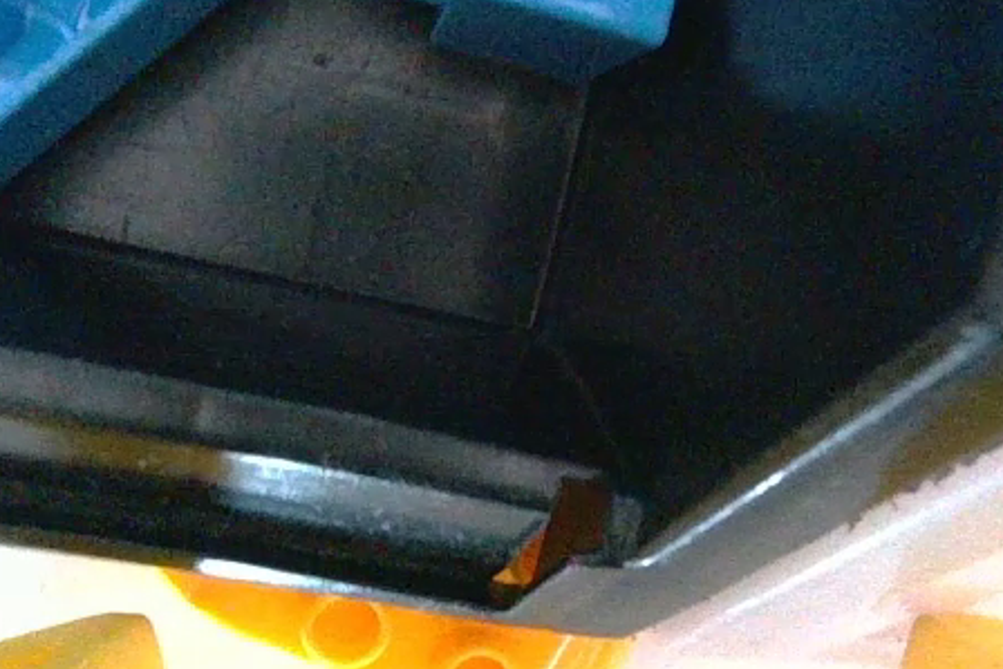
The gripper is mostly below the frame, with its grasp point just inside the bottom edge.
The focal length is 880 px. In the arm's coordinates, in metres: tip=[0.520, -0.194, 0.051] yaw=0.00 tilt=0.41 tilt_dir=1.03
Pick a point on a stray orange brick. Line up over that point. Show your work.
Stray orange brick: pixel (430, 656)
Going straight down, the gripper lands at: (487, 565)
Gap right in the image ≈ -0.009 m
Gap up in the image ≈ -0.006 m
Image right, in the arm's axes = (cos(yaw), sin(yaw)) = (cos(0.00), sin(0.00)) = (1.000, 0.000)
Image up, in the arm's axes = (-sin(yaw), cos(yaw)) = (0.000, 1.000)
Move = gap right × image right + gap up × image up = -0.009 × (1.000, 0.000) + (-0.006) × (0.000, 1.000) = (-0.009, -0.006) m
Target = tip + move = (0.520, -0.194) + (-0.009, -0.006) = (0.511, -0.200) m
Length of the move = √((-0.009)² + (-0.006)²) = 0.011 m
Lined up before the move (within 0.02 m)? 0.011 < 0.02, so yes
